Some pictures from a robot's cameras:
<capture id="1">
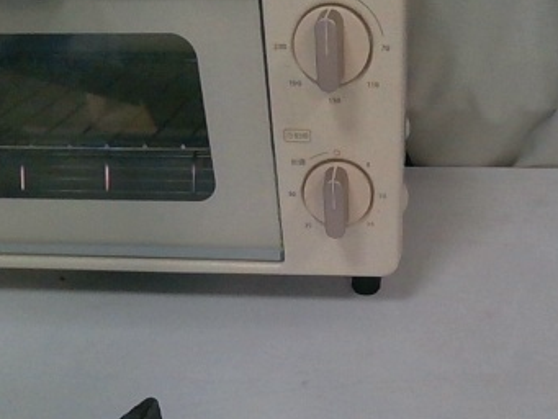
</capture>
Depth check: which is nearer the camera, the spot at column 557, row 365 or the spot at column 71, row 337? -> spot at column 557, row 365
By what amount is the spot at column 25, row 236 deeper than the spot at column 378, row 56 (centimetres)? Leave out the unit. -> 8
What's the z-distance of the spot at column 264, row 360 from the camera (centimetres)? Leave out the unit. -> 34
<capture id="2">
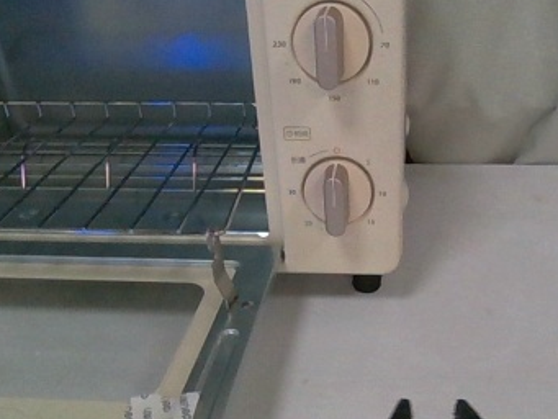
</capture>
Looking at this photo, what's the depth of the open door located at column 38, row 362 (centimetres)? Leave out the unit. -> 35
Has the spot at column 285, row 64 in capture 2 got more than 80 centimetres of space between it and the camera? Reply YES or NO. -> NO
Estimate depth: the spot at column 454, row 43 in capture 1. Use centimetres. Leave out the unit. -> 49
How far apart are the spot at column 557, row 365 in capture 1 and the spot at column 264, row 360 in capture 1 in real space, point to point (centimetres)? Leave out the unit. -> 15
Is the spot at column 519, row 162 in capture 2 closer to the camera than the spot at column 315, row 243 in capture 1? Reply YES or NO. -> NO
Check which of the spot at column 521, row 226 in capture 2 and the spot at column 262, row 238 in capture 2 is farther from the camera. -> spot at column 521, row 226 in capture 2
